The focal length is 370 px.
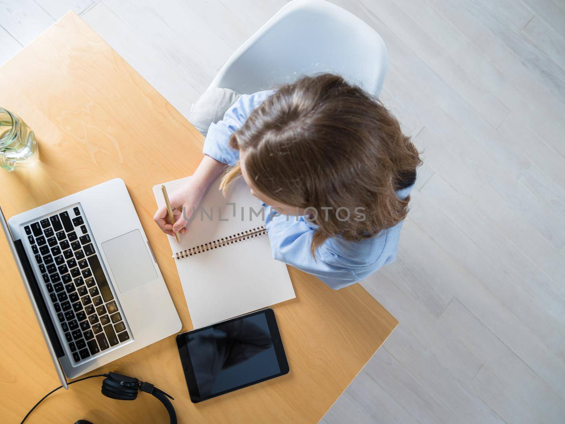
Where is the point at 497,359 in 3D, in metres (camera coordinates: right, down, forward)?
(0.81, 0.55, 1.41)

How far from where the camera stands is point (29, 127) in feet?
2.37

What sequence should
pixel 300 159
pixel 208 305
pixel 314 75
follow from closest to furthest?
pixel 300 159
pixel 314 75
pixel 208 305

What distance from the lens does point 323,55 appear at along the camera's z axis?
2.63 feet

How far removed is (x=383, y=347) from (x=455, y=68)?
1139 millimetres

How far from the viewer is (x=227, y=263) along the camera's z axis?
29.0 inches

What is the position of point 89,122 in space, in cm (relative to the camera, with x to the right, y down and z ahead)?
(-39, -18, 74)

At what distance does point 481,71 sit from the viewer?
1528 millimetres

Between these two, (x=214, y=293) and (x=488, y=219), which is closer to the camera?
(x=214, y=293)

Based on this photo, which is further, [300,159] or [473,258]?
[473,258]

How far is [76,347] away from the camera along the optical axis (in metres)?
0.69

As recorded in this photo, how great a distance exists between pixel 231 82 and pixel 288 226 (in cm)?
36

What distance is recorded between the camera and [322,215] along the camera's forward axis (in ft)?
1.87

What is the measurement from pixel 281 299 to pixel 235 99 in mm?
448

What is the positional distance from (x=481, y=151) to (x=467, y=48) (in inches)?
17.0

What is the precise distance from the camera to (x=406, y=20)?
4.95ft

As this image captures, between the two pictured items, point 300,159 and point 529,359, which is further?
point 529,359

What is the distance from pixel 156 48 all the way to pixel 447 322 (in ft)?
4.96

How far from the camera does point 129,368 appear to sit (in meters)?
0.72

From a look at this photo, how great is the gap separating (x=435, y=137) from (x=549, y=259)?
0.65 meters

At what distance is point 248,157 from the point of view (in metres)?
0.56

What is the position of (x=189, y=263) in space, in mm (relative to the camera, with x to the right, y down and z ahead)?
(-186, 103, 734)

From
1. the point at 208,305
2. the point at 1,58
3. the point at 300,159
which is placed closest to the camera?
the point at 300,159
